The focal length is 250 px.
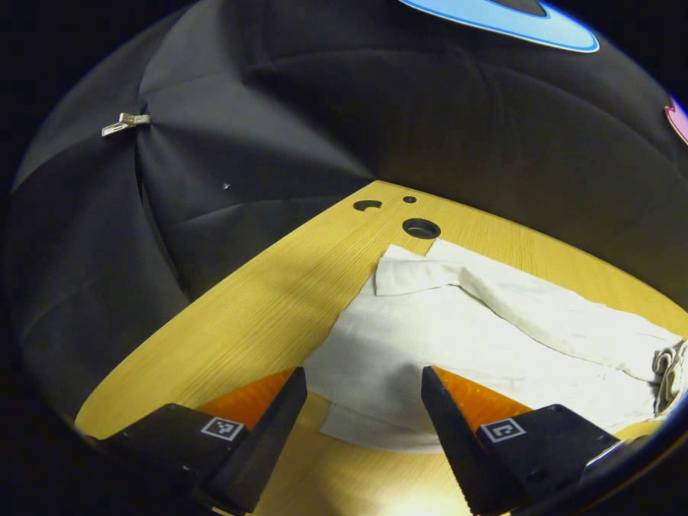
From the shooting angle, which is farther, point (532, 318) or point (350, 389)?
point (532, 318)

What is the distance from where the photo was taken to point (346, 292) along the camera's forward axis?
0.726ft

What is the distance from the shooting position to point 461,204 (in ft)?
1.23

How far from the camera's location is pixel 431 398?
0.11 m

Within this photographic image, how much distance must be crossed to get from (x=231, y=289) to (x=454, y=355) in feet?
0.69

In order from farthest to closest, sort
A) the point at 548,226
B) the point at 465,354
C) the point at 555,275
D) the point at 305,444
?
the point at 548,226 → the point at 555,275 → the point at 465,354 → the point at 305,444

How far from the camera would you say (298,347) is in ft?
0.57

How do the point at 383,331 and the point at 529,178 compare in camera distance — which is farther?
the point at 529,178

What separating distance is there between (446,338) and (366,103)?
371 millimetres

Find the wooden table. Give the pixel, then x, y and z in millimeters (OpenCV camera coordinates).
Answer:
(243, 311), at (-90, 53, 202)

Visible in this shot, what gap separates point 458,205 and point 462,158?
98mm

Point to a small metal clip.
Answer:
(125, 123)

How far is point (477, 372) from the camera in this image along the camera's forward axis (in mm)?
145

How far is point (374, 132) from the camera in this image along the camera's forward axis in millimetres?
348

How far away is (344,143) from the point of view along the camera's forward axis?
1.303 feet

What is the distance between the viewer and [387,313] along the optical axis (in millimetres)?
199

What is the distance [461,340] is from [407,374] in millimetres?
56

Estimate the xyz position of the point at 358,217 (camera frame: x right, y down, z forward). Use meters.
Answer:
(0.020, -0.065, 0.336)

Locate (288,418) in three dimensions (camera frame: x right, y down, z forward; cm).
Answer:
(-3.1, 9.2, 9.7)

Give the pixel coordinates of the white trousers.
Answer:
[490, 335]
